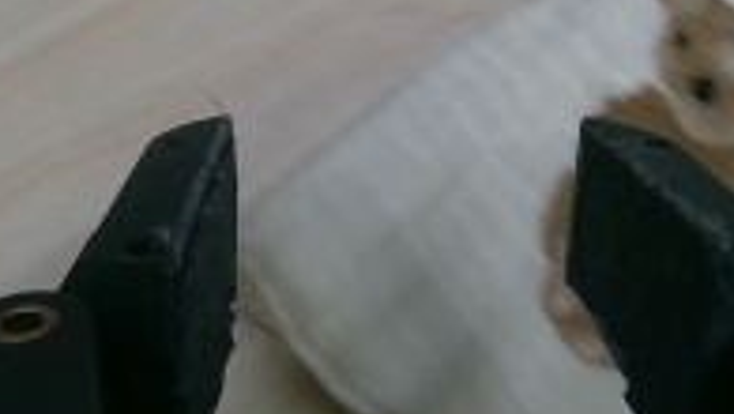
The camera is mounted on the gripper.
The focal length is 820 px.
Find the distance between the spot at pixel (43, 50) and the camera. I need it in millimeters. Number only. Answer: 156
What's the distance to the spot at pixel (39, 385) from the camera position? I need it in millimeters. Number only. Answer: 61
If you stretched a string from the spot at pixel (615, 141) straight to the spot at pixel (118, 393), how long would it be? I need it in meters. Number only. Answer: 0.060
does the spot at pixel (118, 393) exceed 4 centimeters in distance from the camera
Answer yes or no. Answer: yes
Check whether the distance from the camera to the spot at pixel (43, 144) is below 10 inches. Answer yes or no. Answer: yes
